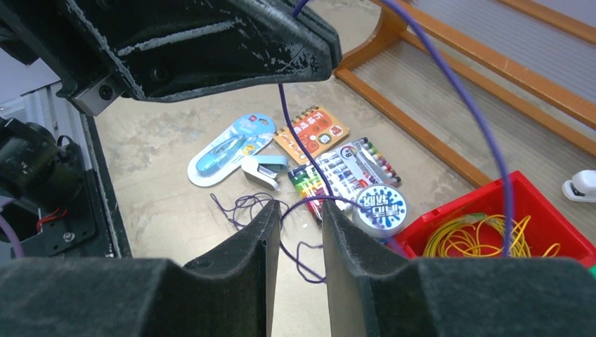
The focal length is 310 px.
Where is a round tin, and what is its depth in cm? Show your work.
Position in the image: (379, 217)
Edge pixels: (361, 207), (406, 216)
Span in pixels = sqrt((406 - 361)^2 + (216 - 207)^2) = 46 px
Actual span ≈ 5.3 cm
Depth = focal length * actual span / span in pixels = 310 * 5.3 / 46 = 35.7 cm
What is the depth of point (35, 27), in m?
0.104
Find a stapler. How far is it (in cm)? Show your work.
Position in the image: (261, 166)
Edge pixels: (243, 159), (277, 173)
Span in pixels = sqrt((277 - 243)^2 + (173 - 159)^2) = 37 px
Actual span ≈ 5.8 cm
Depth = focal length * actual span / span in pixels = 310 * 5.8 / 37 = 48.6 cm
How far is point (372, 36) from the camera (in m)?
0.562
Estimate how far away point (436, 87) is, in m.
0.552
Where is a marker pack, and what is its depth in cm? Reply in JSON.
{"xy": [354, 165], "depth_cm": 46.2}
